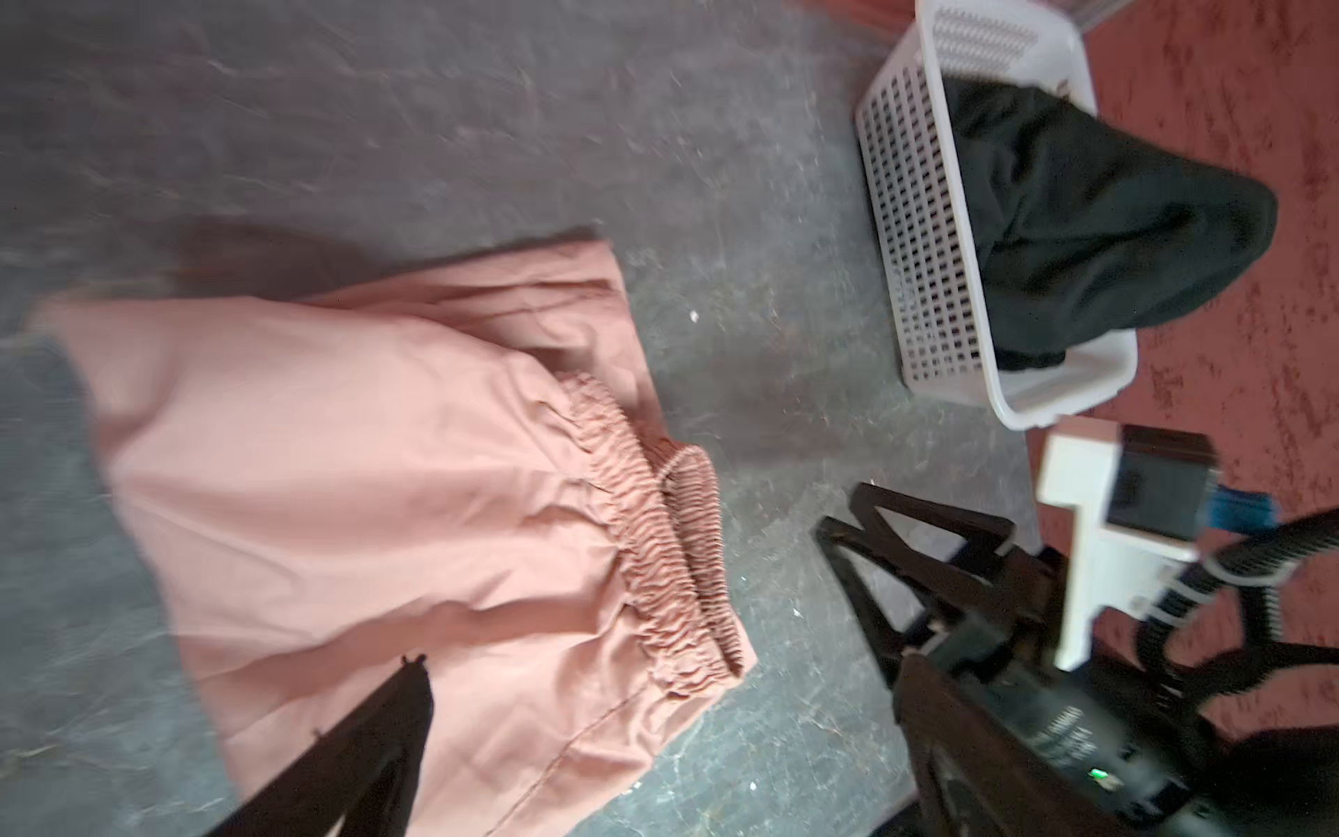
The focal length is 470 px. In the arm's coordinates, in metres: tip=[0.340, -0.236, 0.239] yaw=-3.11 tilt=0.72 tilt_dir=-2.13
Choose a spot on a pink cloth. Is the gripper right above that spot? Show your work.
Pink cloth: pixel (388, 480)
Going straight down, the gripper lands at: (513, 553)
Error right in the image ≈ -0.060 m
Error up in the image ≈ 0.036 m
Image right, in the arm's axes = (cos(yaw), sin(yaw)) = (cos(-3.11), sin(-3.11)) = (-1.000, -0.032)
Image up, in the arm's axes = (-sin(yaw), cos(yaw)) = (0.032, -1.000)
Move = error right × image right + error up × image up = -0.060 × (-1.000, -0.032) + 0.036 × (0.032, -1.000) = (0.061, -0.034) m
Goal = tip + move = (0.340, -0.236) + (0.061, -0.034) = (0.401, -0.270) m
Length of the move = √(0.061² + (-0.034)²) = 0.070 m
Lined up (within 0.02 m)? 0.070 ≥ 0.02, so no
